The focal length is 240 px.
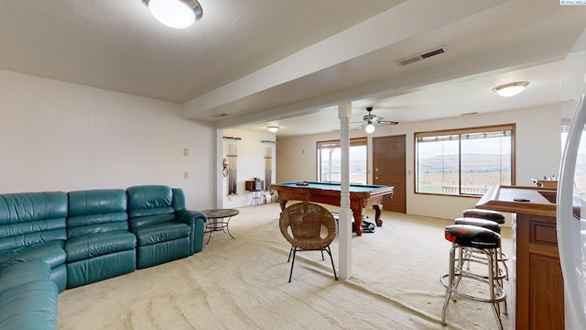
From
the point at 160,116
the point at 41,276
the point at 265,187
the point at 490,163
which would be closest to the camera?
the point at 41,276

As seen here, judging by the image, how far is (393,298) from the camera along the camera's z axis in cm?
229

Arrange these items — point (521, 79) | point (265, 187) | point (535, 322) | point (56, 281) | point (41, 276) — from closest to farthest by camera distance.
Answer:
1. point (535, 322)
2. point (41, 276)
3. point (56, 281)
4. point (521, 79)
5. point (265, 187)

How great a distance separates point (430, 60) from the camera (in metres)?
2.02

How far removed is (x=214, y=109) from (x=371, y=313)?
3.29 m

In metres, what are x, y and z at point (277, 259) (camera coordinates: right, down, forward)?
(-0.20, 1.28, 3.25)

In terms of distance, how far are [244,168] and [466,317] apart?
6.37 m

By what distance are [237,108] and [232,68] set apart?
39.7 inches

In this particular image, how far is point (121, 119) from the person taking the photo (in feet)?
12.3

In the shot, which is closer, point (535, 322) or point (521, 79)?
point (535, 322)

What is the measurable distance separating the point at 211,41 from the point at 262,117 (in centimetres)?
182

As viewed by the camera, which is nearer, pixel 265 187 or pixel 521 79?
pixel 521 79

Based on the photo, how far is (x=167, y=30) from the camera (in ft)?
6.55

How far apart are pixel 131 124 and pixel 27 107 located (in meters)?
1.12

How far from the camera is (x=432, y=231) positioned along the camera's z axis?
4574 mm

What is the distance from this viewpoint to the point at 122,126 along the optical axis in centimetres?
377

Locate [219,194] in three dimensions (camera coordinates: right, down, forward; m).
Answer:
(-1.50, 0.60, 4.87)

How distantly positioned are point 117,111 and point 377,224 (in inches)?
199

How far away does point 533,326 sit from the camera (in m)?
1.53

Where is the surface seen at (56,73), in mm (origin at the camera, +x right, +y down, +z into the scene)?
(-2923, -1125, 2961)

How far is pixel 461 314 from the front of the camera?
205 cm

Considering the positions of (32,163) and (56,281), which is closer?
(56,281)

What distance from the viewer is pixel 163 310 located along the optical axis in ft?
6.96
